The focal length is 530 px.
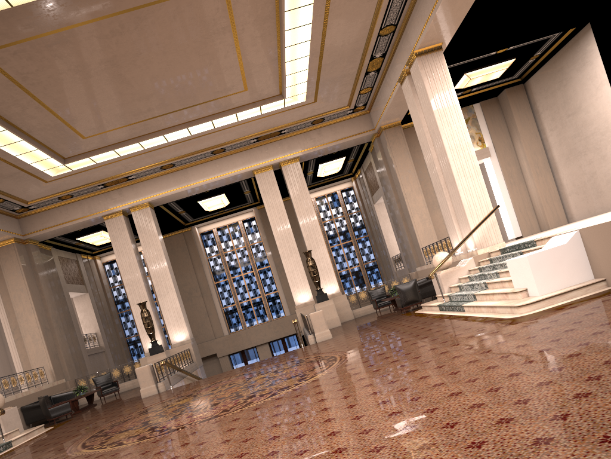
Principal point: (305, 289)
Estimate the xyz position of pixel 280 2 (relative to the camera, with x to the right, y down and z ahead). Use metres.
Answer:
(-0.54, -6.12, 11.21)

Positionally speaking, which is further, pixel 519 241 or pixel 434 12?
pixel 519 241

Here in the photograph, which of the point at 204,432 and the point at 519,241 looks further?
the point at 519,241

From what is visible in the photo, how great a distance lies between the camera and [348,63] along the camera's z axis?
15.1m

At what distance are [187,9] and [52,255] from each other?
46.1ft

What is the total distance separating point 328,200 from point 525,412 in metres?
24.0

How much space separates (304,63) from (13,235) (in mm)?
11746

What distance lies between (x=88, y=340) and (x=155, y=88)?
13303 mm

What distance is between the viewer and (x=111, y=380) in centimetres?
1833

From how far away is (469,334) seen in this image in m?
7.63

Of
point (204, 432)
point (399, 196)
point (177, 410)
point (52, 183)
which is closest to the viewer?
point (204, 432)

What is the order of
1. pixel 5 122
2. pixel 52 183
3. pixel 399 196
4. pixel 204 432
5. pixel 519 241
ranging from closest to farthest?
pixel 204 432 < pixel 5 122 < pixel 519 241 < pixel 52 183 < pixel 399 196

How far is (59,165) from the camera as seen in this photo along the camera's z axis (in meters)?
15.9

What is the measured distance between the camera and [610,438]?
9.24ft

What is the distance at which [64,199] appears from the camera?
61.9 ft

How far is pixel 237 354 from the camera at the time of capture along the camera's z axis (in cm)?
2617

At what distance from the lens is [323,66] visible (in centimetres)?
1482

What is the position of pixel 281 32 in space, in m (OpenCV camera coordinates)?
(-0.57, -6.07, 12.42)

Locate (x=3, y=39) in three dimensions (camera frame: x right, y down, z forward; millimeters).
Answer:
(-5565, -4608, 9699)

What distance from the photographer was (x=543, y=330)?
20.5 feet

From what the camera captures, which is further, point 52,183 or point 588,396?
point 52,183

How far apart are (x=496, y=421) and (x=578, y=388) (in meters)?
0.70

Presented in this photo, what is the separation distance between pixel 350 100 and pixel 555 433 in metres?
16.7
